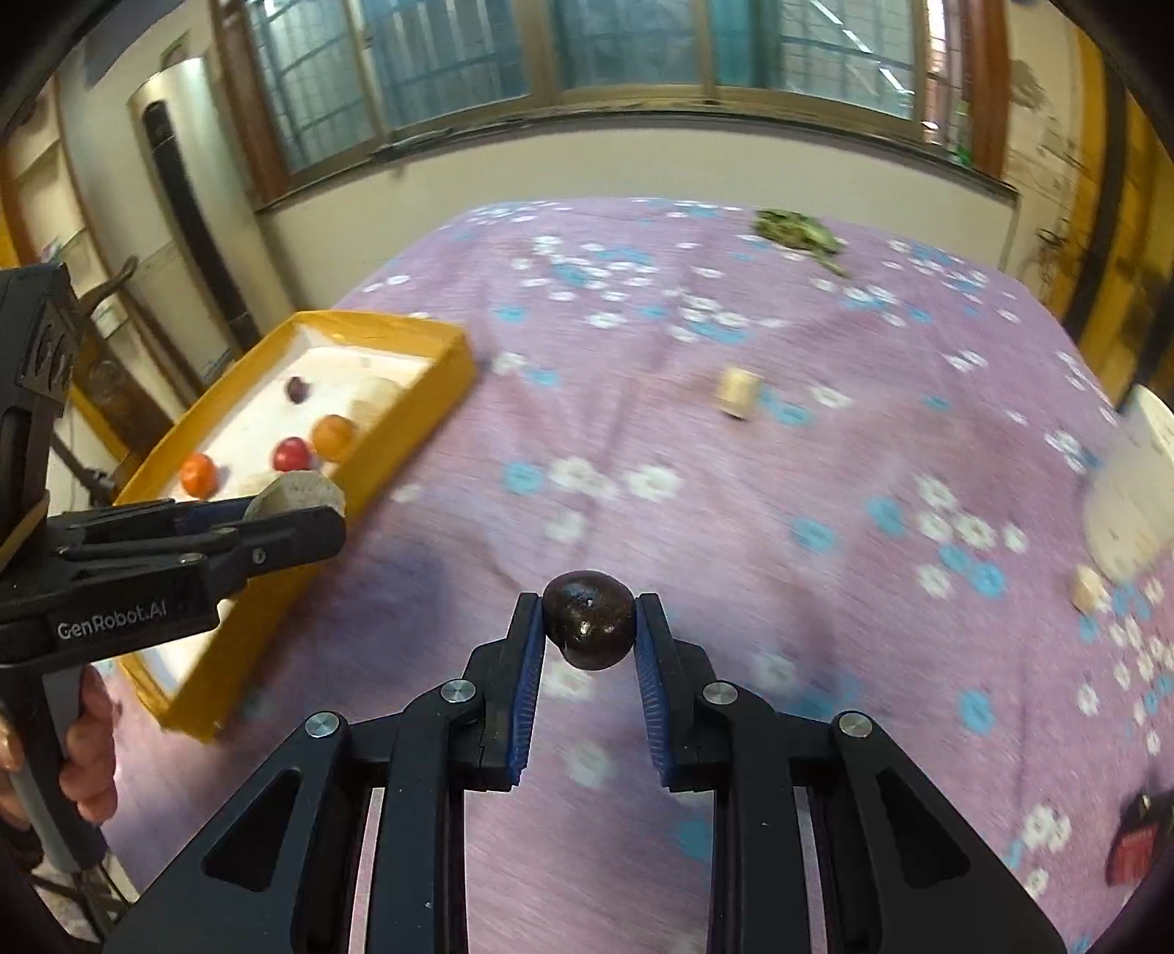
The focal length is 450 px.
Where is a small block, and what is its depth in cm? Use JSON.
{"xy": [739, 385], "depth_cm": 23.7}
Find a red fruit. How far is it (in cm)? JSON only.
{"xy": [291, 455], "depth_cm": 25.3}
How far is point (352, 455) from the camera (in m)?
0.223
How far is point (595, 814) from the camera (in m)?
0.137
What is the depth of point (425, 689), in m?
0.177
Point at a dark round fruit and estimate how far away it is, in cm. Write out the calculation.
Pixel: (588, 610)
Edges: (588, 570), (588, 670)
Apparent size = 670 - 570 = 100 px
True size ≈ 2.7 cm
Distance = focal length · true size / apparent size = 450 · 2.7 / 100 = 12.2 cm
